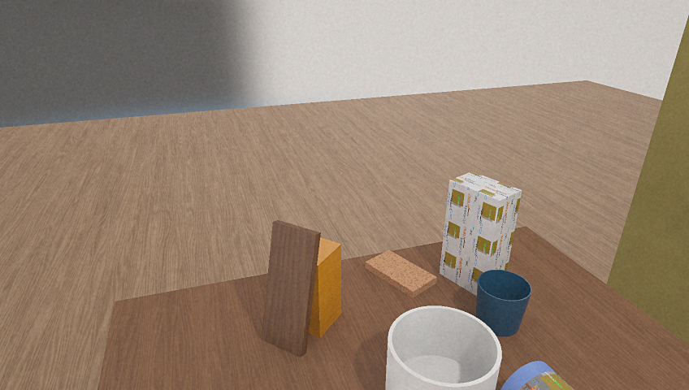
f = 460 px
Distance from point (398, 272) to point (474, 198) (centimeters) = 16.3 cm
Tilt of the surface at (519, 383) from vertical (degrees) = 51 degrees
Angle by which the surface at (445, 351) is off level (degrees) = 90 degrees
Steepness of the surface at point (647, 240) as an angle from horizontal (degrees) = 90 degrees
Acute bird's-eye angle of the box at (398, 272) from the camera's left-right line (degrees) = 49 degrees
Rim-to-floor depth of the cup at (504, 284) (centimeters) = 5.8 cm
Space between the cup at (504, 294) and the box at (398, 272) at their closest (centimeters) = 7.7 cm
